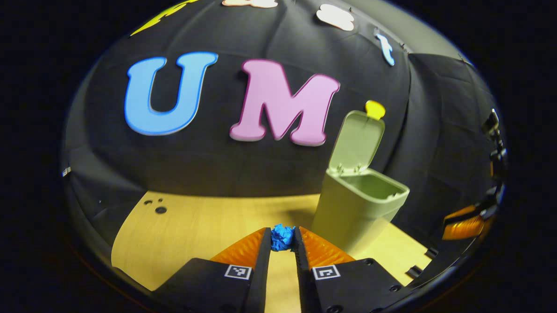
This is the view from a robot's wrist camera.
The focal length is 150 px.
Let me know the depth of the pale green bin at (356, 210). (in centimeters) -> It's 26.1 centimeters away.
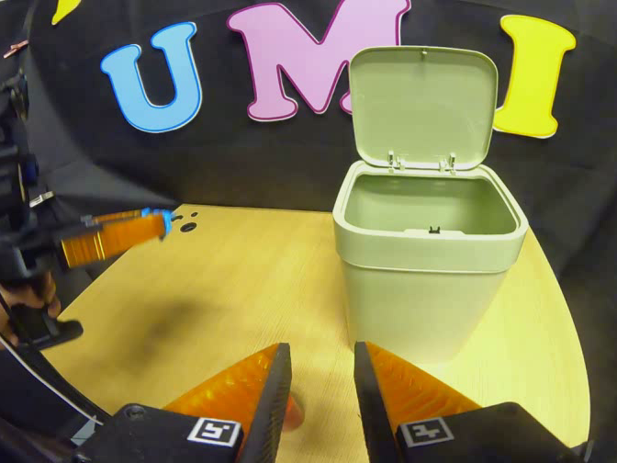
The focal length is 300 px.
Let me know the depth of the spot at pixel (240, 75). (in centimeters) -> It's 53.9 centimeters away.
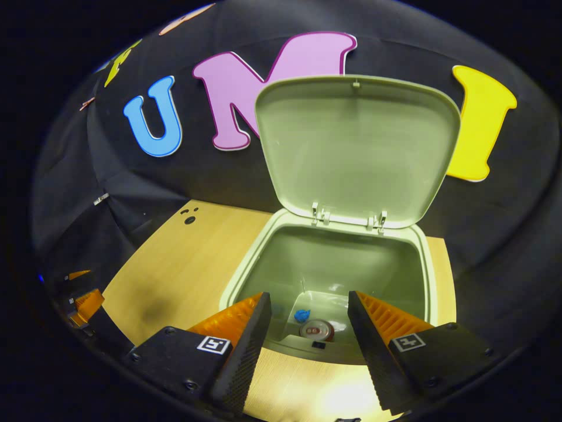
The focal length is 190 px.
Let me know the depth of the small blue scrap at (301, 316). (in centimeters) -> It's 32.9 centimeters away.
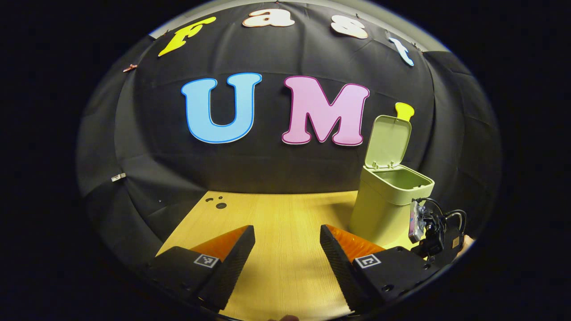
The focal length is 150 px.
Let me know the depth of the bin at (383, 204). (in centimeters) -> It's 29.6 centimeters away.
